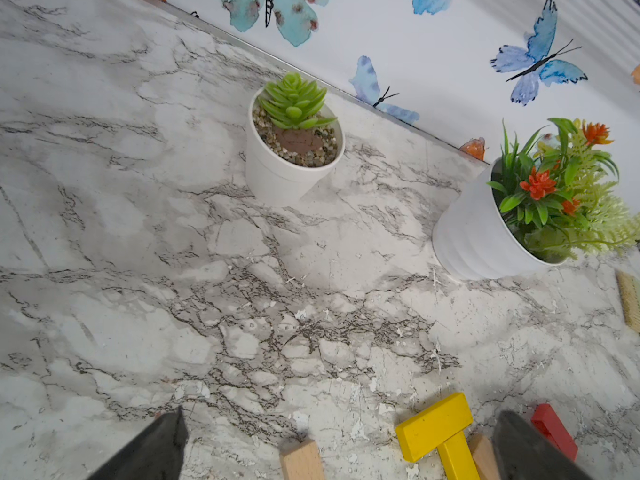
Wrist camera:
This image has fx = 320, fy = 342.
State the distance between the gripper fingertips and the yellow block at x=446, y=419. 11.4 inches
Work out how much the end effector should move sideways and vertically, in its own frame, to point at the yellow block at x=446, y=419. right by 4.7 inches / down by 8.4 inches
